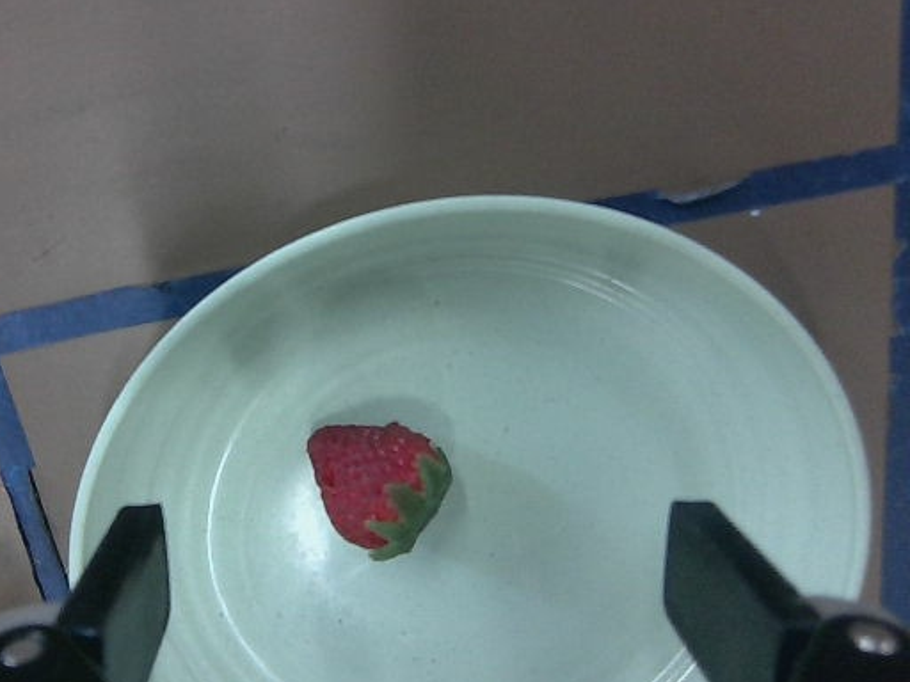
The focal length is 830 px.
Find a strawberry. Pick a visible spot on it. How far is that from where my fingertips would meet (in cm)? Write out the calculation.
Where the fingertips would meet: at (415, 522), depth ≈ 15.9 cm
Strawberry: at (383, 478), depth ≈ 19.1 cm
Ahead = object depth − fingertip depth = 19.1 − 15.9 = 3.2 cm
Right of the fingertips ≈ -0.5 cm
Down from the fingertips ≈ -0.2 cm
Distance = √(ahead² + right² + down²) = √(3.2² + (-0.5)² + (-0.2)²) = 3.2 cm
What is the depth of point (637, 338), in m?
0.20
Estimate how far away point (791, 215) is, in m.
0.20
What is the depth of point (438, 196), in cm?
19.9
